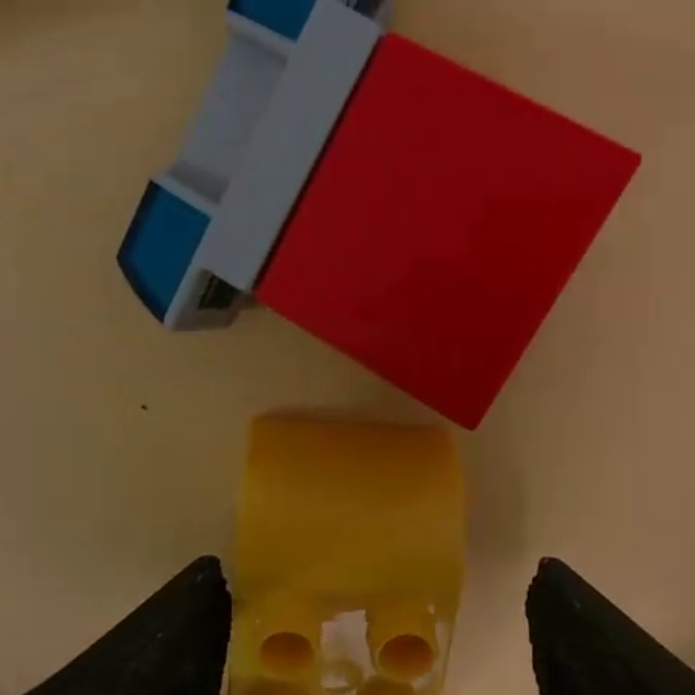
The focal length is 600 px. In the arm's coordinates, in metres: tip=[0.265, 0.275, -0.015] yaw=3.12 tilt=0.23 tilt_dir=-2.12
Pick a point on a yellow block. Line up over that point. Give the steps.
Yellow block: at (353, 508)
Where the gripper would land: (376, 591)
Gap right in the picture: about -0.003 m
Gap up in the picture: about 0.018 m
Picture right, in the arm's axes = (cos(yaw), sin(yaw)) = (cos(3.12), sin(3.12)) = (-1.000, 0.022)
Picture up, in the arm's axes = (-sin(yaw), cos(yaw)) = (-0.022, -1.000)
Move = gap right * picture right + gap up * picture up = -0.003 * (-1.000, 0.022) + 0.018 * (-0.022, -1.000) = (0.003, -0.018) m
New position = tip + move = (0.265, 0.275) + (0.003, -0.018) = (0.268, 0.257) m
Length of the move = sqrt(0.003^2 + (-0.018)^2) = 0.018 m
Already lined up (within 0.02 m)? 0.018 < 0.02, so yes
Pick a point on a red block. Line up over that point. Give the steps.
Red block: at (453, 215)
Where the gripper would land: (376, 591)
Gap right in the picture: about 0.007 m
Gap up in the picture: about 0.057 m
Picture right, in the arm's axes = (cos(yaw), sin(yaw)) = (cos(3.12), sin(3.12)) = (-1.000, 0.022)
Picture up, in the arm's axes = (-sin(yaw), cos(yaw)) = (-0.022, -1.000)
Move = gap right * picture right + gap up * picture up = 0.007 * (-1.000, 0.022) + 0.057 * (-0.022, -1.000) = (-0.008, -0.057) m
New position = tip + move = (0.265, 0.275) + (-0.008, -0.057) = (0.257, 0.218) m
Length of the move = sqrt((-0.008)^2 + (-0.057)^2) = 0.058 m
Already lined up (within 0.02 m)? 0.058 >= 0.02, so no
